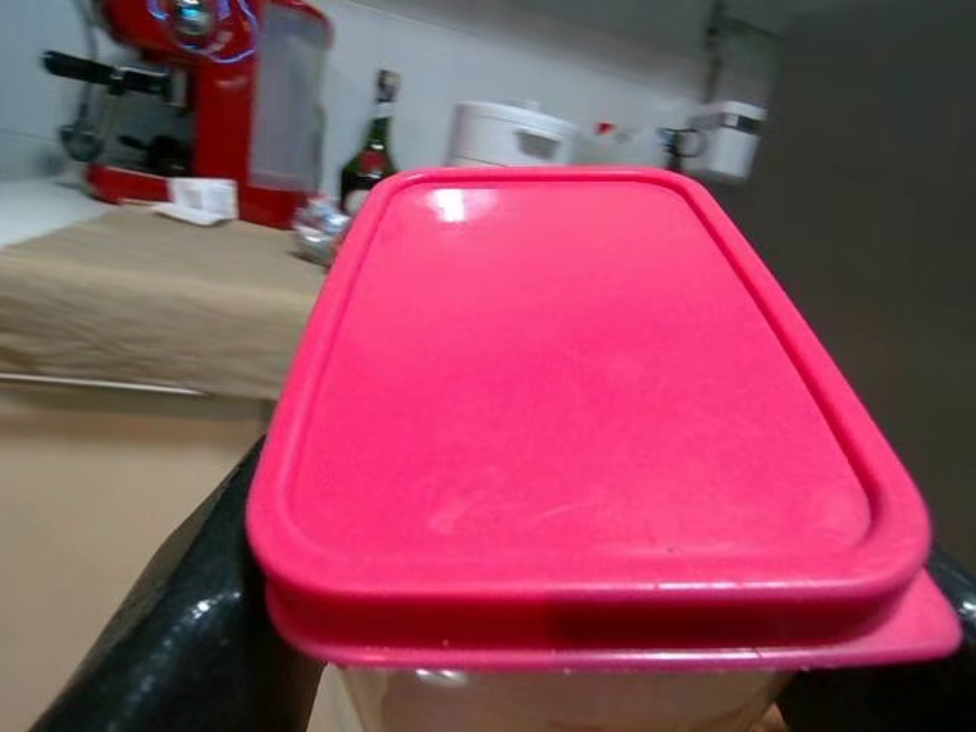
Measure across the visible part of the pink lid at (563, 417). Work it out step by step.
Real size: about 5.9 cm
Edge pixels: (275, 417), (870, 417)
Apparent size = 870 - 275 = 595 px
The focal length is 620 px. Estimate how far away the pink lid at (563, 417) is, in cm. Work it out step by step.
Depth = focal length * real size / apparent size = 620 * 5.9 / 595 = 6.1 cm
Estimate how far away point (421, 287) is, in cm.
7.8
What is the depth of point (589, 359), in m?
0.069
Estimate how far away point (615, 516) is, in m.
0.057
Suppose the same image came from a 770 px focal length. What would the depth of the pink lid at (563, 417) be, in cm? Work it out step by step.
Depth = focal length * real size / apparent size = 770 * 5.9 / 595 = 7.6 cm
